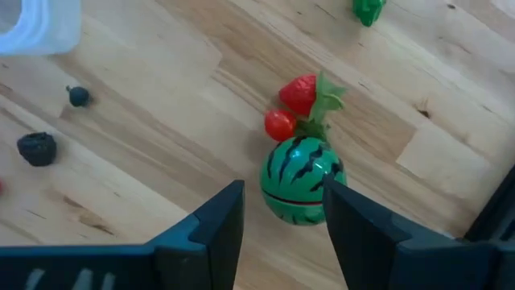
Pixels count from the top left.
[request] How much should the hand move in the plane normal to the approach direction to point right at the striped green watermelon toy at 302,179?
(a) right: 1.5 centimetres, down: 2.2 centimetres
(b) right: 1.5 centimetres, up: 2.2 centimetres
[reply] (a) right: 1.5 centimetres, down: 2.2 centimetres
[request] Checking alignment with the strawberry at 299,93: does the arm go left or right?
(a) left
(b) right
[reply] (b) right
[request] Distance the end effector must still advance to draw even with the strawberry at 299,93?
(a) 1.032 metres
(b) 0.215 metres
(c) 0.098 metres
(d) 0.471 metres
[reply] (c) 0.098 metres
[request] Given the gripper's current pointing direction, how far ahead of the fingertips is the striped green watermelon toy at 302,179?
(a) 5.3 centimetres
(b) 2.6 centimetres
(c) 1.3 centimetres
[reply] (a) 5.3 centimetres
